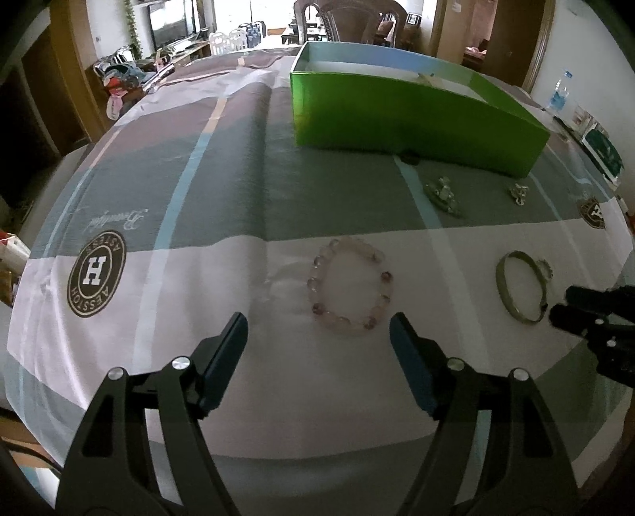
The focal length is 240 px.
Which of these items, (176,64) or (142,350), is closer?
(142,350)

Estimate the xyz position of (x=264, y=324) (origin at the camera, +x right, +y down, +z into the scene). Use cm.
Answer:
(-3.0, 4.0, 12.9)

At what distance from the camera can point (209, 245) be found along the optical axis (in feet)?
0.51

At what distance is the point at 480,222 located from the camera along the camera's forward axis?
17.2 cm

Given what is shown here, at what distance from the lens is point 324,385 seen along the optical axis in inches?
4.42

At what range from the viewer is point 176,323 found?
0.13m

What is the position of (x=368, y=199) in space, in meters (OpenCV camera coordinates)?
(0.038, -0.040, 0.180)

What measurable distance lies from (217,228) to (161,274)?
0.174 ft

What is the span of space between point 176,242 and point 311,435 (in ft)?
0.50

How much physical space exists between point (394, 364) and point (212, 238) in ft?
0.46

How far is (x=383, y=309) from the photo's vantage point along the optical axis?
0.14m

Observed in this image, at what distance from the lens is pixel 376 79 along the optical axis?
14.7 centimetres

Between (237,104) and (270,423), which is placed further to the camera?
(237,104)

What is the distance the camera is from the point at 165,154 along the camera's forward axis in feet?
0.72

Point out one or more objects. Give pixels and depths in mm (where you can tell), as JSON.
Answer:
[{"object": "green box", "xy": [417, 115], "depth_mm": 171}, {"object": "water bottle", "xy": [559, 91]}, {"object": "pale bead bracelet", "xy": [318, 283]}]

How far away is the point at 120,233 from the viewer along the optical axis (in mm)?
162

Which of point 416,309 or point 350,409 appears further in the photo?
point 416,309

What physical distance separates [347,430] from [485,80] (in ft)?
1.47
